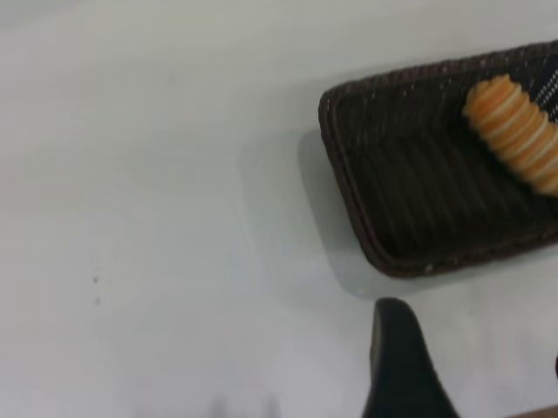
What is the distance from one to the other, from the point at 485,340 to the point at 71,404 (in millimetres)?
401

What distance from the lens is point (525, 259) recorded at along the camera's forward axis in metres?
0.572

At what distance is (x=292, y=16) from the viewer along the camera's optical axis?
2.131 feet

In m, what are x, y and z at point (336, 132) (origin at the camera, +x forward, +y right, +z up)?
(0.488, 0.048, 0.076)

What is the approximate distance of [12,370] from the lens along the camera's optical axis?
0.495m

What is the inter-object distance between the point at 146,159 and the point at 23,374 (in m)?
0.240

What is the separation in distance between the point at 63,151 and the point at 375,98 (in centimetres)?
33.0

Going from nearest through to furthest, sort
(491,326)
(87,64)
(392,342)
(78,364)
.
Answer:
(392,342) → (78,364) → (491,326) → (87,64)

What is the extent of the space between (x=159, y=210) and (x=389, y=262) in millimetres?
247

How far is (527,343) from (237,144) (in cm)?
36.6

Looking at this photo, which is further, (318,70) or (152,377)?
(318,70)

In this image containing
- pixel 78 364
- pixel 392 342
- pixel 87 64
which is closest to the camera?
pixel 392 342

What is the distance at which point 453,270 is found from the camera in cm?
46.1

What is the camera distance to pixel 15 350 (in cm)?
50.1

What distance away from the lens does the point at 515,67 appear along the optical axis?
0.547 meters

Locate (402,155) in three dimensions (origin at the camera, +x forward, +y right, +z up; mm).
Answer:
(586, 129, 66)

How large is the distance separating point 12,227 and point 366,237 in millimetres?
351

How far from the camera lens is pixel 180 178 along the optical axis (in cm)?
57.1

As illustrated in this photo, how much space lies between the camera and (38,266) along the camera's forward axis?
52.8 centimetres

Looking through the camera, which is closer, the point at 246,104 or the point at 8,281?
the point at 8,281

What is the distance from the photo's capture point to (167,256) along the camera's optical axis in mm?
542

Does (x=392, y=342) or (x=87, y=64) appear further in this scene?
(x=87, y=64)

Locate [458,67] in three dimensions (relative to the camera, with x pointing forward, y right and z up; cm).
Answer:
(52.8, 17.0, 14.6)
